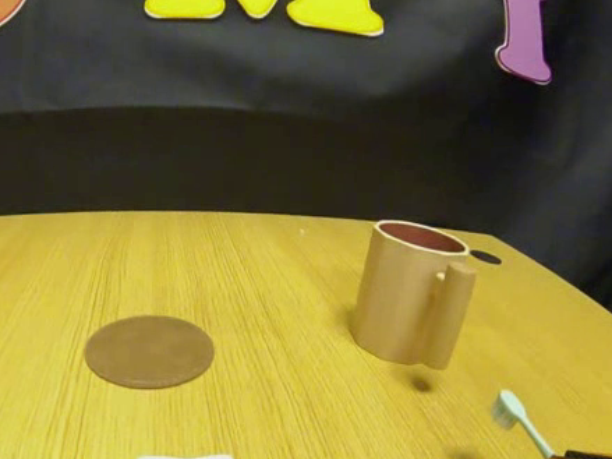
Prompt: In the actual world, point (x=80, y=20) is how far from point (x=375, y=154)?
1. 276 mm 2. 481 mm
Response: 2

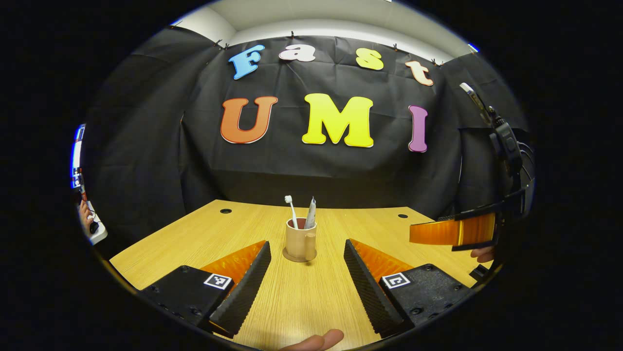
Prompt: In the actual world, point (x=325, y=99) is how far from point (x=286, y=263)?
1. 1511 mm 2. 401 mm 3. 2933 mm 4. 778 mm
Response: 4

